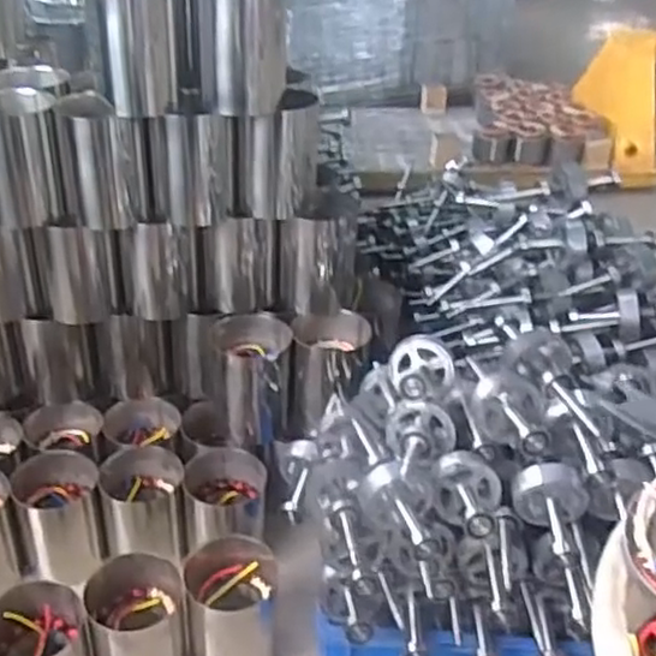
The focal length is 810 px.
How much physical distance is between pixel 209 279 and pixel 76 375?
275mm

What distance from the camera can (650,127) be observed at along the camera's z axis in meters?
2.416

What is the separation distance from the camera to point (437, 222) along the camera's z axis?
5.300ft

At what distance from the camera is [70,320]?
1208 millimetres

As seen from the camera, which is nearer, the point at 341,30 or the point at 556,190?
the point at 556,190

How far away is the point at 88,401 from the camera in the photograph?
4.261ft

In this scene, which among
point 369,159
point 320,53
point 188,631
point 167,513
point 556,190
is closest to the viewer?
point 188,631

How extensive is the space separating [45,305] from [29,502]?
29.0cm

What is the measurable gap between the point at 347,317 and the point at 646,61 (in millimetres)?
1616

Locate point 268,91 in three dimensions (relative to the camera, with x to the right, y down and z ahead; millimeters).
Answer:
(-80, -315, 1071)

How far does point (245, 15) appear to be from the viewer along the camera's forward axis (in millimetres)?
1006

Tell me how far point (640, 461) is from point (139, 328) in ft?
2.427

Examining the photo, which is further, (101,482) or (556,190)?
(556,190)

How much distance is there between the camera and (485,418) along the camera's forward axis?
91.2 centimetres

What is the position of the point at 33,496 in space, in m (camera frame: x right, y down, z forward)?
(-0.430, 0.246, 1.158)

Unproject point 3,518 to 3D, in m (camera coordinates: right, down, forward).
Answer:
(-0.451, 0.264, 1.100)

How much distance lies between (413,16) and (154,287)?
6.269ft

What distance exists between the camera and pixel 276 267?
122.6cm

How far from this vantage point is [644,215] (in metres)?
2.406

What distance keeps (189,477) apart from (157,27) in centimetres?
61.6

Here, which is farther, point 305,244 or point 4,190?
point 305,244

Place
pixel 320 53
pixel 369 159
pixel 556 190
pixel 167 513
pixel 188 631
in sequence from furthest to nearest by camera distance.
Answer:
pixel 320 53
pixel 369 159
pixel 556 190
pixel 167 513
pixel 188 631

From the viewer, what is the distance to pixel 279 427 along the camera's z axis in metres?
1.224
